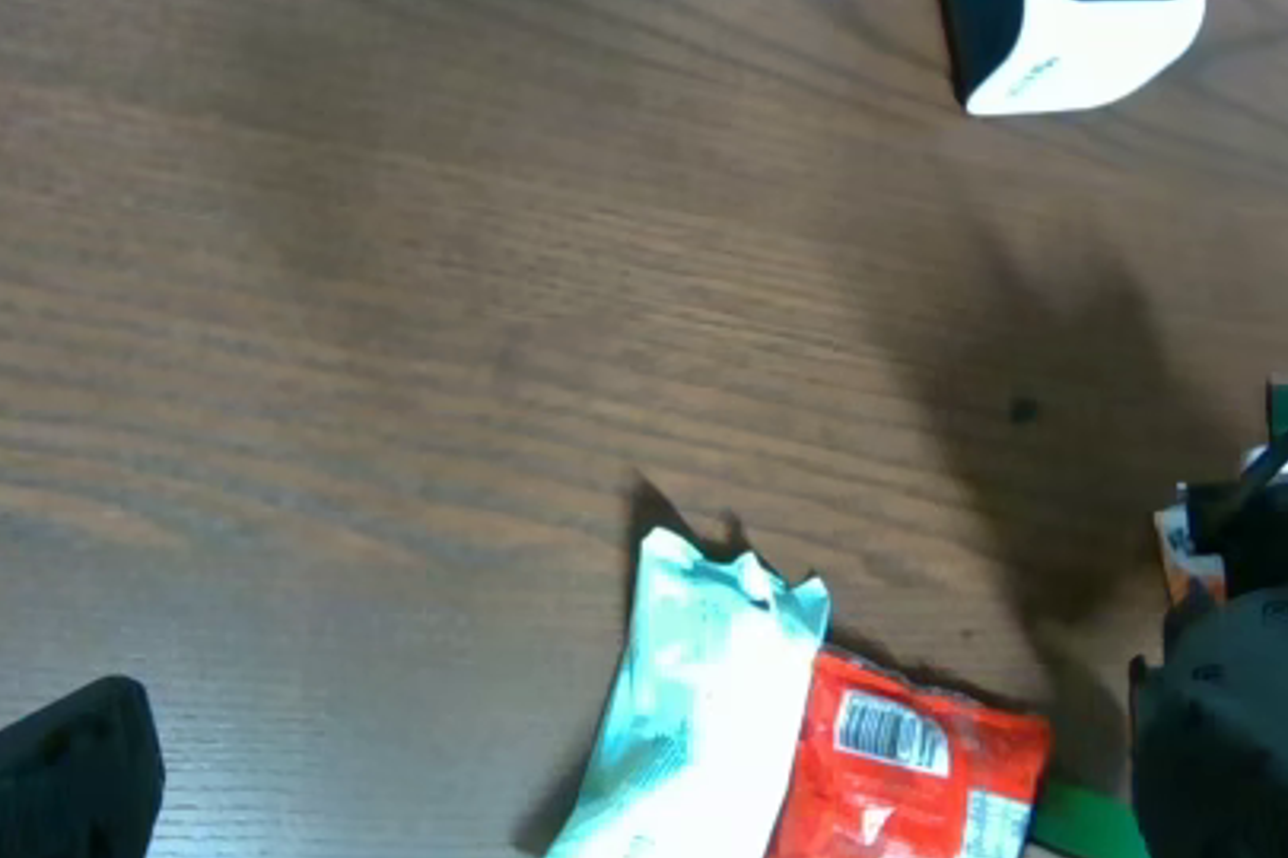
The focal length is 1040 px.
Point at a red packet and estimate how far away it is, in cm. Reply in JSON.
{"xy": [917, 767], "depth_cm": 36.3}
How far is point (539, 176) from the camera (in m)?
0.380
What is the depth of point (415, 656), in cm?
34.5
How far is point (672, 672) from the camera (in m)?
0.343
